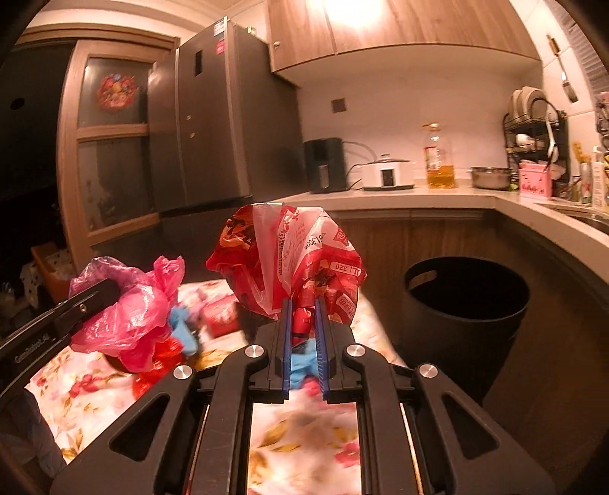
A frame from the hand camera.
Would you say the counter at (419,198) is behind the surface at (431,295), depth-wise, from the camera's view? Answer in JSON. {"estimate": true}
How far apart are the surface at (246,378) and the red-and-white printed snack bag at (289,259) in real space, point to point in millimetres? A rough figure will do. Answer in JSON. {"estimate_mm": 75}
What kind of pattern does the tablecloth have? The tablecloth has a floral pattern in pink and yellowish tones on a pale background.
How far from the camera would you say the red-and-white printed snack bag at (289,259) is in millimetres? A rough figure will do. Answer in JSON. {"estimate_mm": 130}
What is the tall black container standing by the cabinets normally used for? Holding rubbish
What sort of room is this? It is a kitchen with wood-look cabinets and a pale countertop.
